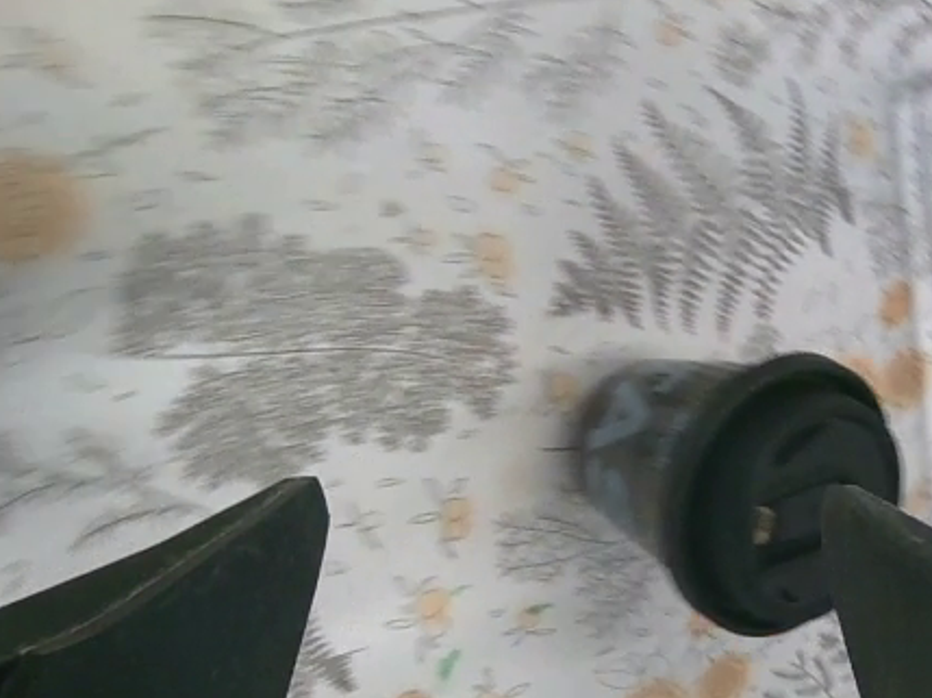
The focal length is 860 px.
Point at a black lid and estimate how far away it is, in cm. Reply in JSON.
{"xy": [804, 431], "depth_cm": 24.6}
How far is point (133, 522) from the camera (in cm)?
26.3
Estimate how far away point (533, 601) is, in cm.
33.9
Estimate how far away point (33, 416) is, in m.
0.24
